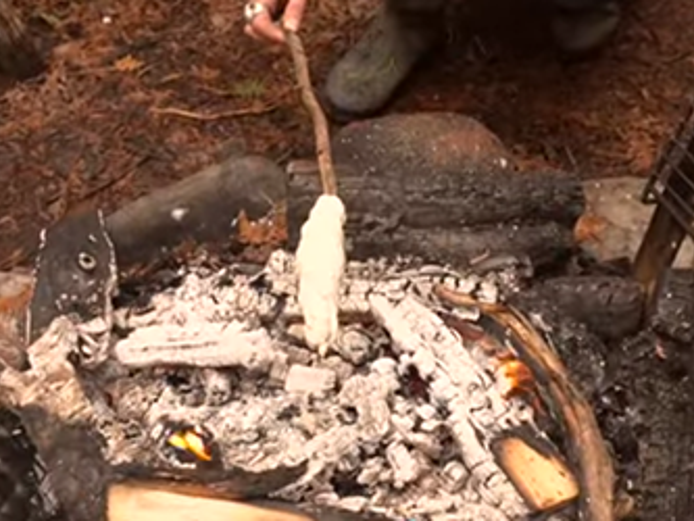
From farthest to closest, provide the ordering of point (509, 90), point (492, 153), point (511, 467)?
point (509, 90)
point (492, 153)
point (511, 467)

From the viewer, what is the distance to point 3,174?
2635mm

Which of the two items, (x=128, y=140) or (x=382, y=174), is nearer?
(x=382, y=174)

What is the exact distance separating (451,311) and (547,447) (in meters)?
0.25

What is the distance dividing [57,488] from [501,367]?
0.58 m

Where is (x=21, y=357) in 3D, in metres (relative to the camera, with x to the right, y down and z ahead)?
(-0.48, 0.14, 1.78)

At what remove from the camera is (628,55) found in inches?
109

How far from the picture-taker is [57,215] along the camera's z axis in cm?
254

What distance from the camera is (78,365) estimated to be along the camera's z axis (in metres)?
1.59

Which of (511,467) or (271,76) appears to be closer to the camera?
(511,467)

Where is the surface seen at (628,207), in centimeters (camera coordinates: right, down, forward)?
(53, -10, 229)

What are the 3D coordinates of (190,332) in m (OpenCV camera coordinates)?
(-0.21, 0.10, 1.62)

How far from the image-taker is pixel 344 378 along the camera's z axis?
1.59 meters

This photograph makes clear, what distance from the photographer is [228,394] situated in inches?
62.4

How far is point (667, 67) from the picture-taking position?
274cm

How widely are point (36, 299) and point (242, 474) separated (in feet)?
1.39

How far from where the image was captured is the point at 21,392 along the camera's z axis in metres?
1.55

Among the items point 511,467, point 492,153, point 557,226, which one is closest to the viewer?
point 511,467

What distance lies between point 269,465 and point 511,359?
35cm

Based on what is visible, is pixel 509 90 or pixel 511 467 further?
pixel 509 90

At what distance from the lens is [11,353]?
1954 millimetres

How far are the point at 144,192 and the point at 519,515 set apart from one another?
135 cm

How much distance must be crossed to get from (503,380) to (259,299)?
363 mm
